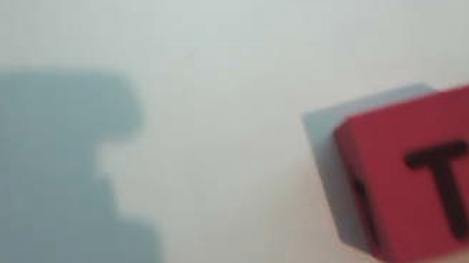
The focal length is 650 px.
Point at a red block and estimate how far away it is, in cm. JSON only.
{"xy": [435, 163], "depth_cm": 21.4}
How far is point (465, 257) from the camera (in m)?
0.25
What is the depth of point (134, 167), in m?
0.27
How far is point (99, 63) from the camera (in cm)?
28.2
